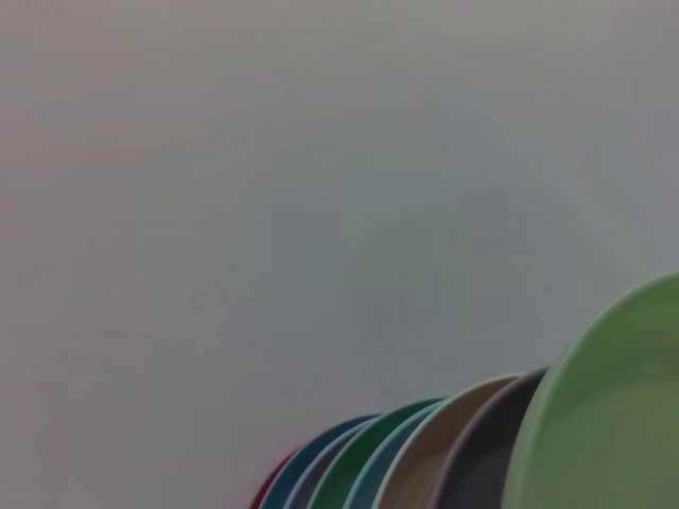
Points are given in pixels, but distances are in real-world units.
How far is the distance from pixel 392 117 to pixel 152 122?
0.176 m

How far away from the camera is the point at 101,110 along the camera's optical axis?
427 millimetres

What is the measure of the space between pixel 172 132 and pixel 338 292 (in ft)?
0.518

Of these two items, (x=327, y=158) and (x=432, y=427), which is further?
(x=327, y=158)

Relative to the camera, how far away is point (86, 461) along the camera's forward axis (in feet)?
1.260

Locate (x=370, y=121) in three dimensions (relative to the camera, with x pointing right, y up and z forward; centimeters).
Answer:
(2.9, 10.2, 48.6)

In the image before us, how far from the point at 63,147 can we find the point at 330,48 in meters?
0.202

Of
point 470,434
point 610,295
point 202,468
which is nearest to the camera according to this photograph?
point 470,434

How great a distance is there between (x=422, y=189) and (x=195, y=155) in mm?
166

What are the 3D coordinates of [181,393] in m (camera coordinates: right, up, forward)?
(-0.094, -0.086, 0.407)

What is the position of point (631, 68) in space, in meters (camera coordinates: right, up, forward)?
(0.254, 0.161, 0.555)

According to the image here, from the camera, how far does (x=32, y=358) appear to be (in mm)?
393

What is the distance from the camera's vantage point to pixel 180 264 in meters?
0.430

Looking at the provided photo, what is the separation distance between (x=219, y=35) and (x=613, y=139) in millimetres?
322

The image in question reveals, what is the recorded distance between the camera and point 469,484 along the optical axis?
227 millimetres

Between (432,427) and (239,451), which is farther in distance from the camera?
(239,451)

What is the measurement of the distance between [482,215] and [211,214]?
0.655ft

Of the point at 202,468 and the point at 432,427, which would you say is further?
the point at 202,468

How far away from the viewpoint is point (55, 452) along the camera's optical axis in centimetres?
38.3

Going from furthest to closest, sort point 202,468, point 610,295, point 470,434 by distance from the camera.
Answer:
point 610,295 → point 202,468 → point 470,434

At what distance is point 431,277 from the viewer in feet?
1.518

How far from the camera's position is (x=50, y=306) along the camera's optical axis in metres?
0.401

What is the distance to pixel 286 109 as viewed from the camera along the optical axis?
0.469 metres
